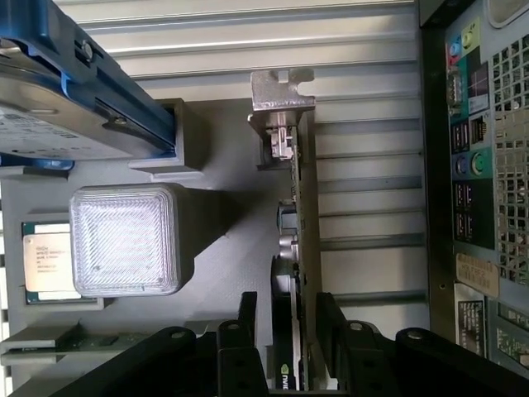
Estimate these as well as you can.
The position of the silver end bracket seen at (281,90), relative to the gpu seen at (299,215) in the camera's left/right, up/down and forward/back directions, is 1.0 cm to the left, 4.0 cm up and 4.7 cm back.
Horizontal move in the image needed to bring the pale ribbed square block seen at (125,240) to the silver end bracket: right.
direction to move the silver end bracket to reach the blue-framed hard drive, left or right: left
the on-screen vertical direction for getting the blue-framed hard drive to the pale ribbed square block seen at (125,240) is down
